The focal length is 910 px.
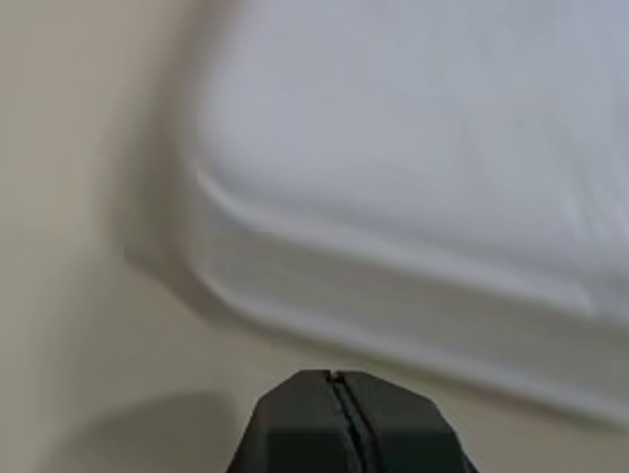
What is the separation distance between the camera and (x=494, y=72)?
0.355ft

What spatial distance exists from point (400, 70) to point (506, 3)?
0.017 metres

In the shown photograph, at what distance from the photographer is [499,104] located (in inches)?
4.17

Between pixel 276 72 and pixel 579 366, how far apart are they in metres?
0.050

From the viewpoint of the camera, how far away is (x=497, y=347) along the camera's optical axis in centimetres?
11.1

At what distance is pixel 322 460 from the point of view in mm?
72

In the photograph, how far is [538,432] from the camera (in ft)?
0.379

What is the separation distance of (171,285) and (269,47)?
0.119ft

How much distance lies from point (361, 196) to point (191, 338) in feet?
0.116

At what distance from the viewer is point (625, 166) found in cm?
10.3

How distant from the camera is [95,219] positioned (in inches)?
5.13

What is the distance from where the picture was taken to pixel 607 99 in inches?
4.22

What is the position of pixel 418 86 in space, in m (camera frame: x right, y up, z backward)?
(0.012, 0.017, -0.107)

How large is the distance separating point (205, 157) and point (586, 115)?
0.043 m

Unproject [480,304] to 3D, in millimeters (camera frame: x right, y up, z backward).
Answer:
(19, -8, -103)

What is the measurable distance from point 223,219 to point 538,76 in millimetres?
40

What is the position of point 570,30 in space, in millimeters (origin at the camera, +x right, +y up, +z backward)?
(30, 24, -112)

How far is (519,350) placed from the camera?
0.110 m
